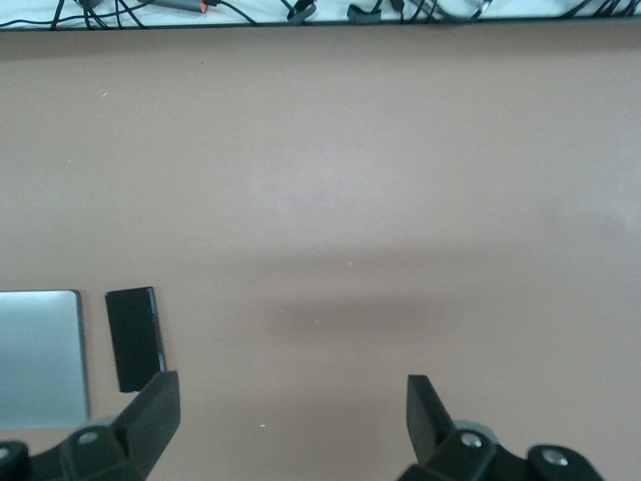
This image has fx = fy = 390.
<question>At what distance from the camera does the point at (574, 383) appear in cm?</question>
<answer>58.0</answer>
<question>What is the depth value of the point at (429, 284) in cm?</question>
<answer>57.4</answer>
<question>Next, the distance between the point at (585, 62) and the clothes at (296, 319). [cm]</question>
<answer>Clothes not found</answer>
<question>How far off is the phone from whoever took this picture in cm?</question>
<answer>57.9</answer>
